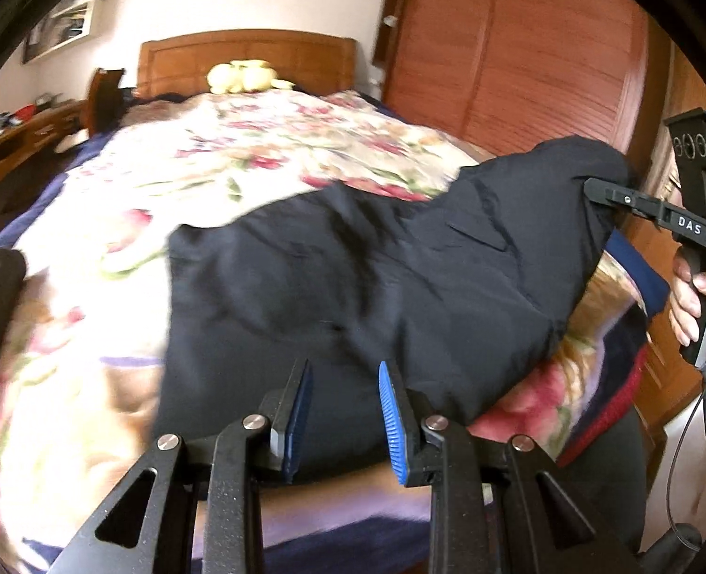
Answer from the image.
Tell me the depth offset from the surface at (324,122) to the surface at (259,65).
8.5 in
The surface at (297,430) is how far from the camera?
3.1 in
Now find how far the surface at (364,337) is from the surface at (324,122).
39.8 in
